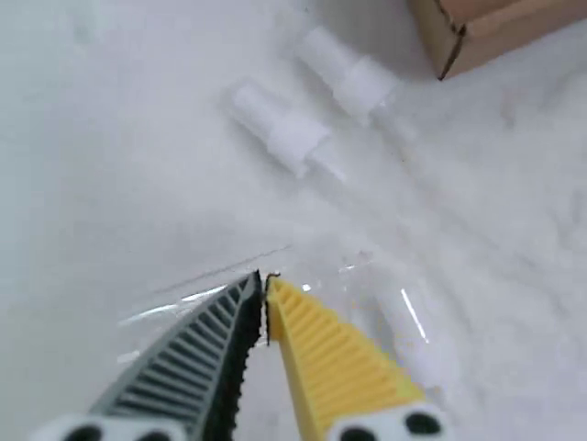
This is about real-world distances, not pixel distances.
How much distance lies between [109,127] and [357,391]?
0.165 metres

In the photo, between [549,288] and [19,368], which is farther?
[19,368]

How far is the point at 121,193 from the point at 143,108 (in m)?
0.042

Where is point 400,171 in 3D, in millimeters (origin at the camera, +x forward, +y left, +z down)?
(170, -47, -18)

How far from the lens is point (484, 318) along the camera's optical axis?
175 millimetres

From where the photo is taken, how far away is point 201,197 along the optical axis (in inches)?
7.58

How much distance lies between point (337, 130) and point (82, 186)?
0.127m

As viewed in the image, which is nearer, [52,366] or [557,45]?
[557,45]

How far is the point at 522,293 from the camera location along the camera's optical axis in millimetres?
170

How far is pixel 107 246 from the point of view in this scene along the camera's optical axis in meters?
0.207

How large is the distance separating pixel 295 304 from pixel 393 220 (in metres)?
0.077

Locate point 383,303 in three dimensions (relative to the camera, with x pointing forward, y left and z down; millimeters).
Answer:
(182, -43, 38)

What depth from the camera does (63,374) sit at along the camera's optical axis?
226mm

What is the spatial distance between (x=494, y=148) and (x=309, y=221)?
0.079 meters

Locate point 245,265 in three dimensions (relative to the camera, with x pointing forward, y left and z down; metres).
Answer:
(0.194, 0.019, 0.023)

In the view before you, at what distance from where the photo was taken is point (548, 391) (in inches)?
6.90

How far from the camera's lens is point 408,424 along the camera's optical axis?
0.250ft

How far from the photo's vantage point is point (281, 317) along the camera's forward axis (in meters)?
0.112

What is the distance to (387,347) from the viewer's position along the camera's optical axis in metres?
0.185
